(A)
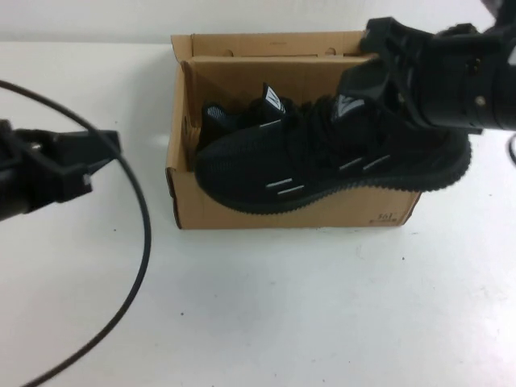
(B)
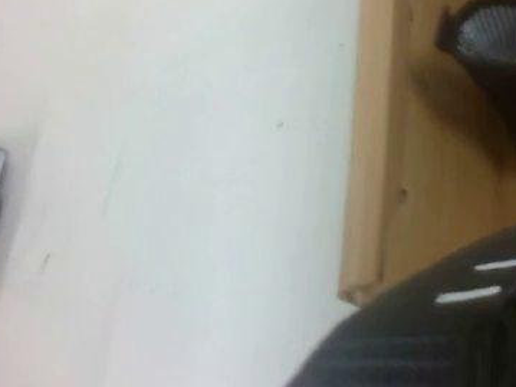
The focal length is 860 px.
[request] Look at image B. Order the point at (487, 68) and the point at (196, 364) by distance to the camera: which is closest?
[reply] point at (487, 68)
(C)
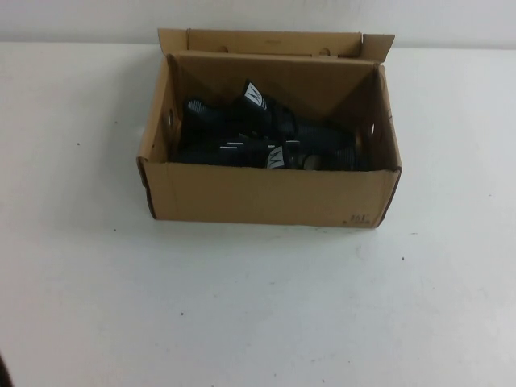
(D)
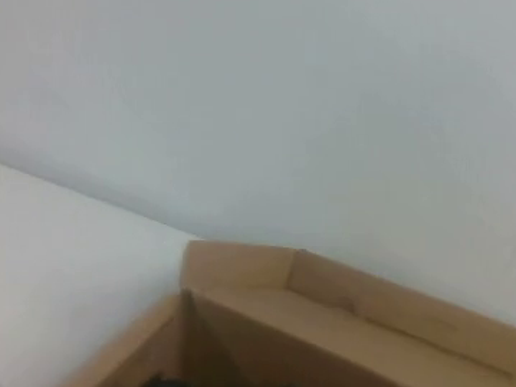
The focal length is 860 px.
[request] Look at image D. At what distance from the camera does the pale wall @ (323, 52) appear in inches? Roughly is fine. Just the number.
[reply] 29
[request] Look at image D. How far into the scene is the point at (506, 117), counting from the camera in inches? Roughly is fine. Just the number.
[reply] 27
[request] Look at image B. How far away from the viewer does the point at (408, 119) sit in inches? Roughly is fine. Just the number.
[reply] 17
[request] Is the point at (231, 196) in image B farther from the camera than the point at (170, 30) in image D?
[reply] no
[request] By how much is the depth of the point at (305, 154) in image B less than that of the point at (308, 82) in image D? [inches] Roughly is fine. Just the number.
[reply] 7
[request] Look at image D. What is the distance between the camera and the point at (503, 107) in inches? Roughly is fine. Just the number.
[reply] 27
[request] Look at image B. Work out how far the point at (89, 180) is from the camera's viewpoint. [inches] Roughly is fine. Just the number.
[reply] 31
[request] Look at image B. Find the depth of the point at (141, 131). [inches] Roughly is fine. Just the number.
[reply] 29
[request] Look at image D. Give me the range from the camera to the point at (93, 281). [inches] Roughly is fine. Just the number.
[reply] 35
